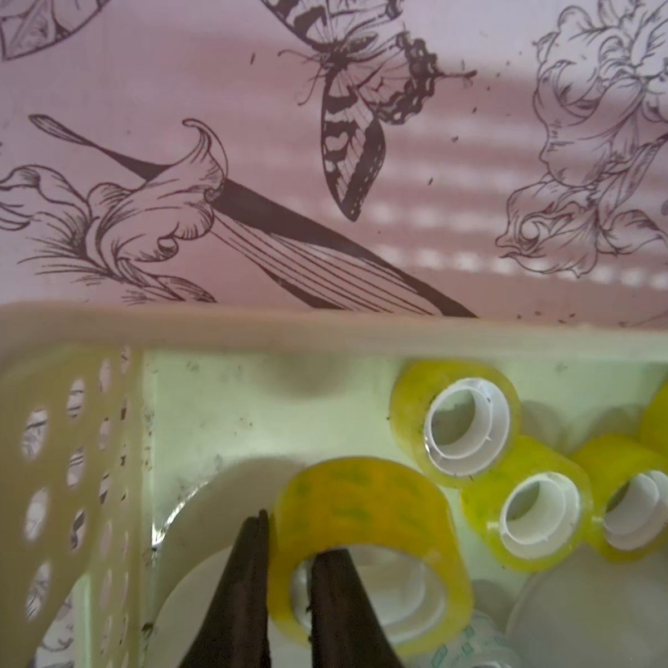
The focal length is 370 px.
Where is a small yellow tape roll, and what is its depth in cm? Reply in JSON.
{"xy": [530, 539], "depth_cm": 15.8}
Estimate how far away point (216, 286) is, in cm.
13.6
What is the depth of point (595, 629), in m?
0.15
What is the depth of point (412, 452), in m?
0.15
